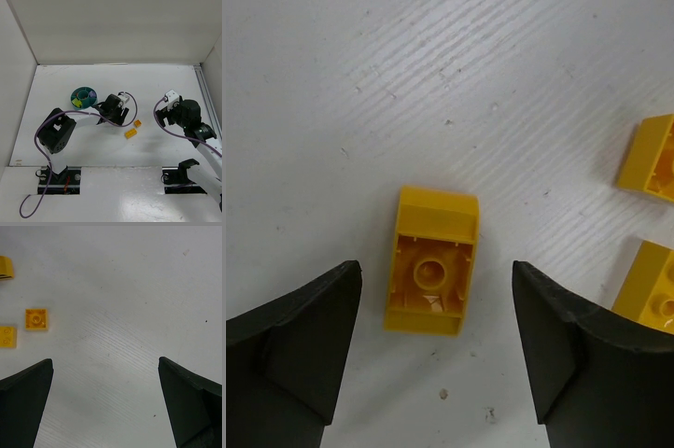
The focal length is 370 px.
Prompt: What distance is the upturned yellow brick seen at (428, 273) from the camera at? Reply in plain English.
Response: It's about 14.5 centimeters away.

